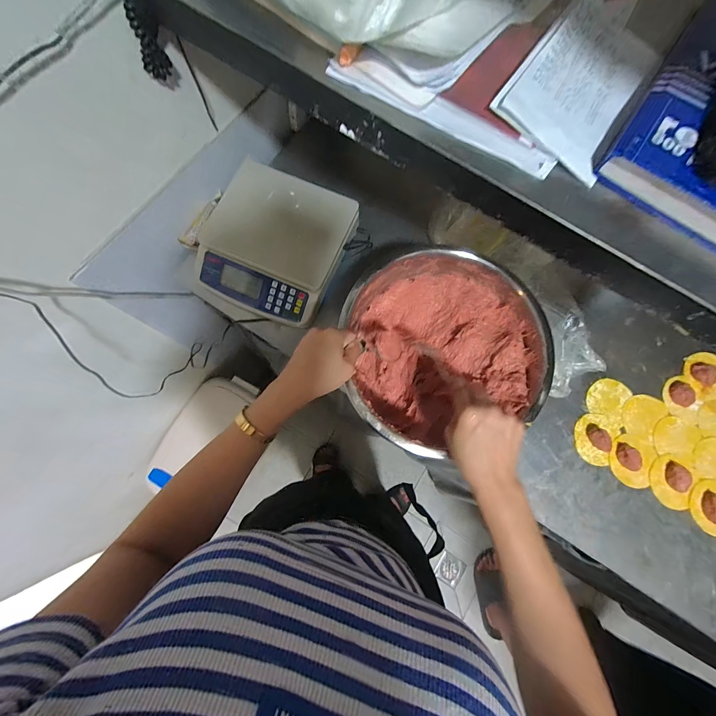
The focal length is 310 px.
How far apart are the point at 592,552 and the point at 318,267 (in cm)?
61.4

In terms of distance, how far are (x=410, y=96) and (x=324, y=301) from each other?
1.072 feet

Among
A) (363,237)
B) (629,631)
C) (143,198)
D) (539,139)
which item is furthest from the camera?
(629,631)

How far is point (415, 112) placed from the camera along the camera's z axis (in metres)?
0.271

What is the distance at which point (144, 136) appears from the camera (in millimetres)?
409

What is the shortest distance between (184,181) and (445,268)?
42.7cm

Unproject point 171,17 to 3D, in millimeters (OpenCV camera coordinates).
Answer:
(-202, -369, 338)

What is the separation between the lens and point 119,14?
0.326 metres

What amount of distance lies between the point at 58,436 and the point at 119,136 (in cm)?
49.7

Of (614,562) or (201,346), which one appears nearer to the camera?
(614,562)

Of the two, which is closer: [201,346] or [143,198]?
[143,198]

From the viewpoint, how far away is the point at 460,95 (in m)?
0.272

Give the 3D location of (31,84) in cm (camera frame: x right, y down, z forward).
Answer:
(-30.6, -25.7, 29.3)

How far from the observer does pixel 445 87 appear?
271 mm

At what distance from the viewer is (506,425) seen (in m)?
0.320

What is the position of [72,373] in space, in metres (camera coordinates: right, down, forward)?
(-0.461, 0.025, 0.505)

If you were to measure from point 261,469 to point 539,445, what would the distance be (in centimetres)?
100.4

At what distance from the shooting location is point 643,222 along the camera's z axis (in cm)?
25.8

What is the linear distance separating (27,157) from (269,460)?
1.081 m

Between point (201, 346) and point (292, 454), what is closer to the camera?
point (201, 346)

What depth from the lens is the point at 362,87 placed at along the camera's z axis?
27.2cm

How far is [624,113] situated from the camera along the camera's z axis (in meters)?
0.280

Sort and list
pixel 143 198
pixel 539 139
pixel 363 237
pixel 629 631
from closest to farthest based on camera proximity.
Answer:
1. pixel 539 139
2. pixel 143 198
3. pixel 363 237
4. pixel 629 631
